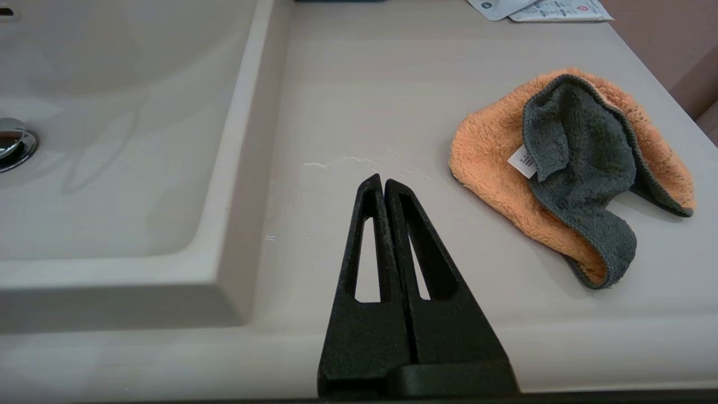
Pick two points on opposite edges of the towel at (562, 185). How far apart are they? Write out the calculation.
Actual span: about 12.2 cm
Edge pixels: (524, 232), (633, 99)
Span in the image = sqrt((633 - 524)^2 + (232 - 99)^2) = 172 px
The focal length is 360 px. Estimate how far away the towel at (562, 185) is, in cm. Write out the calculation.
Distance = focal length * actual span / span in the image = 360 * 12.2 / 172 = 25.5 cm
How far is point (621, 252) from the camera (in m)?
0.206
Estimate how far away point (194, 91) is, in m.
0.358
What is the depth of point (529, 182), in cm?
24.7
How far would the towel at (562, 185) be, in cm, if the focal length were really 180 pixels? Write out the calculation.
Distance = focal length * actual span / span in the image = 180 * 12.2 / 172 = 12.8 cm
